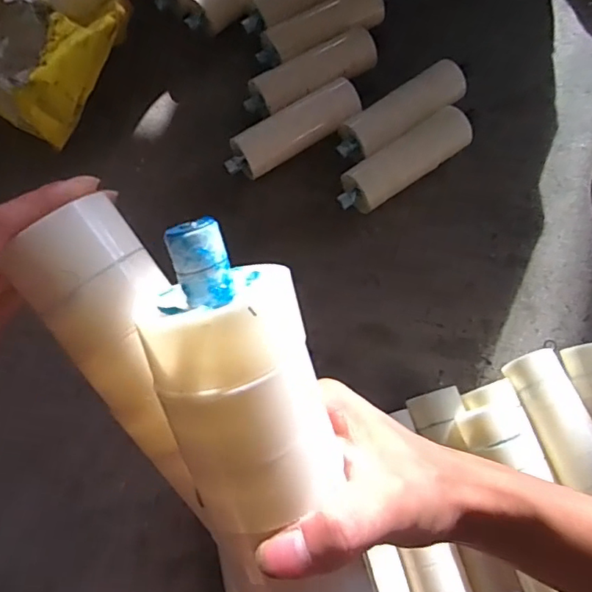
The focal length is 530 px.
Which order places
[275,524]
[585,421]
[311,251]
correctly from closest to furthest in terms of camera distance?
[275,524] < [585,421] < [311,251]

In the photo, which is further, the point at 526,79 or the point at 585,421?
the point at 526,79

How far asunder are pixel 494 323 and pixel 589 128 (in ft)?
1.094

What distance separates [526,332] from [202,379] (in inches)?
23.04

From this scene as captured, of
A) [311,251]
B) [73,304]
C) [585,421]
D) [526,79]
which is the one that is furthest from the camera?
[526,79]

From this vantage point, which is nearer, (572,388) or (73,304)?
(73,304)

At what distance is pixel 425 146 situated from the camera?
2.258 ft

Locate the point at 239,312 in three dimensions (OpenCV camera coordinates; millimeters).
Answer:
(-18, 5, 173)

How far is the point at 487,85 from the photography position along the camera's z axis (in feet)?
2.499

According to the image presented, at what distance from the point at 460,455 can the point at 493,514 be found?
0.096 ft

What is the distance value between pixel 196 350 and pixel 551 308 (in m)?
0.614

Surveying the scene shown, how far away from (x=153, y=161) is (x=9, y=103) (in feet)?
0.653

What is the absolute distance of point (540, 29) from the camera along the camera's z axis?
2.667 ft

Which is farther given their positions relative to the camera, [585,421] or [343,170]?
[343,170]

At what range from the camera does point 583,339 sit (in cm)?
65.9

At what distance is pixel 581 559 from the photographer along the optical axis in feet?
0.818

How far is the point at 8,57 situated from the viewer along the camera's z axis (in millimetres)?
789

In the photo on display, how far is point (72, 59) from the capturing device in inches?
26.36

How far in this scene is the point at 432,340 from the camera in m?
0.665

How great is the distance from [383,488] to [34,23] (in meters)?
0.893

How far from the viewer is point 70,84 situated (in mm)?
676

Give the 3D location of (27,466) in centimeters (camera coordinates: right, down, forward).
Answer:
(-31.8, 20.2, 62.2)

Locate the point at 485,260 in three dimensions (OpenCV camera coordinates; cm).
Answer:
(24.9, -4.7, 69.3)
